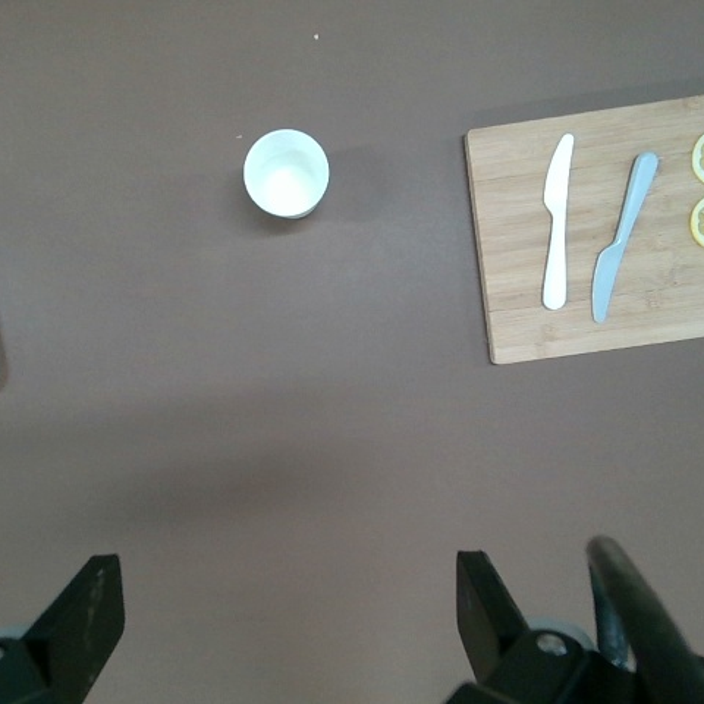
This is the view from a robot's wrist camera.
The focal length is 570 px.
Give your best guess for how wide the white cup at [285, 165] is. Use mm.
Around 82 millimeters
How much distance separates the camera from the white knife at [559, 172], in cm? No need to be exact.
Around 56 centimeters
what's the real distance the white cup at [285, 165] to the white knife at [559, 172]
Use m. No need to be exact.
Around 0.27 meters
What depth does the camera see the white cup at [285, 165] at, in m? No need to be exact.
Around 0.57 meters
